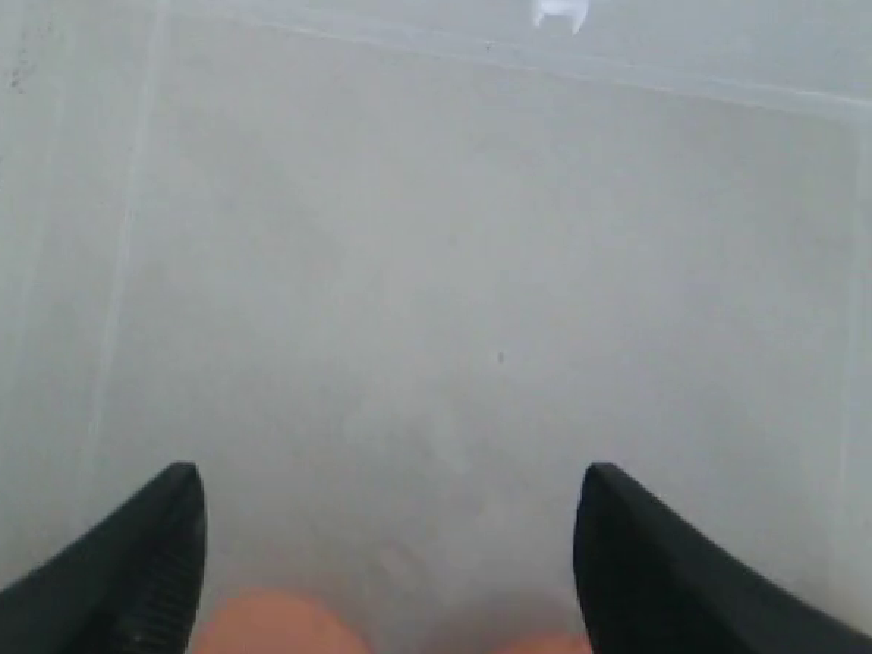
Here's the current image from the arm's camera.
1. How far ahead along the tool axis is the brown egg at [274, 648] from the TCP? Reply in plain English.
3.0 cm.
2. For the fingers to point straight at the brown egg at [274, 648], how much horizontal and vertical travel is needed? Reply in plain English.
Approximately 2.8 cm to the left and 5.9 cm down.
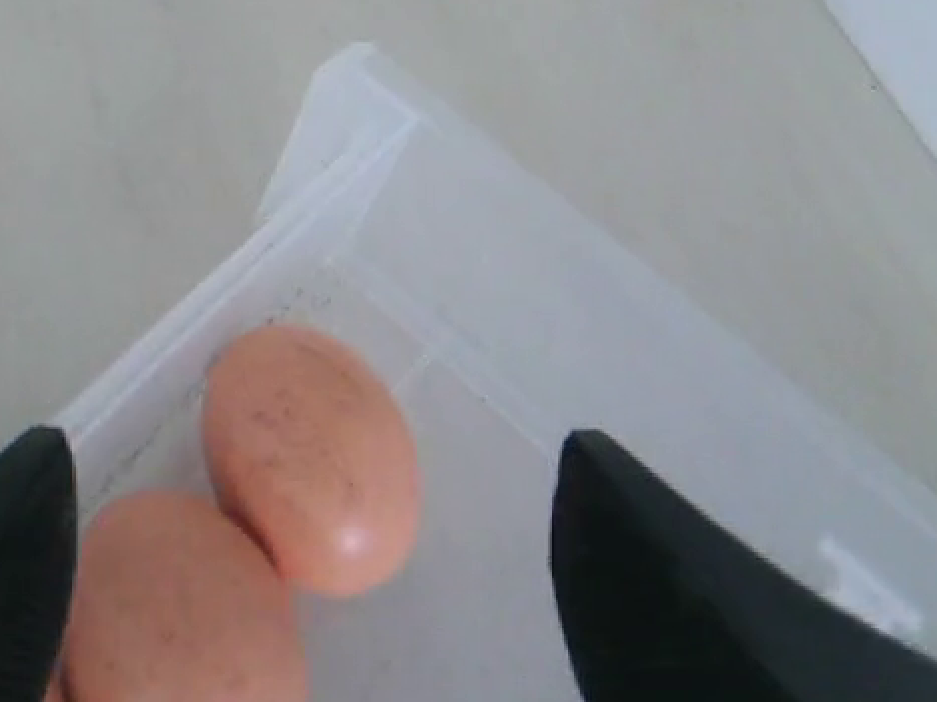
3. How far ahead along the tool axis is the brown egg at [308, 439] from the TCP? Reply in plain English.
6.6 cm.
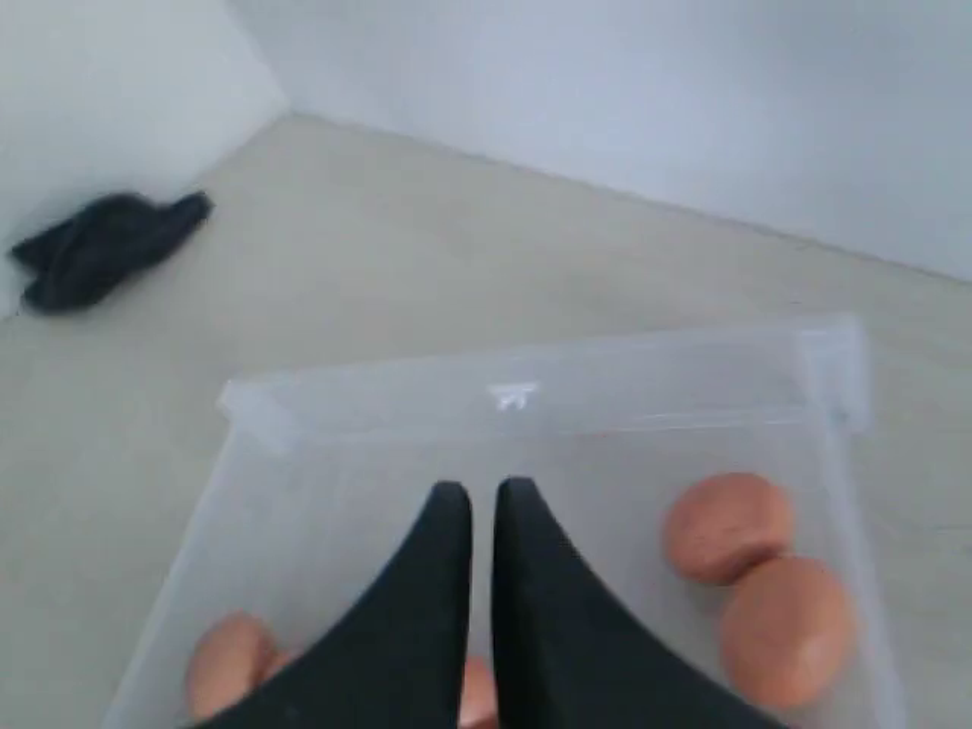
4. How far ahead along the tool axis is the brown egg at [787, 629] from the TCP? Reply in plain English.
11.4 cm.
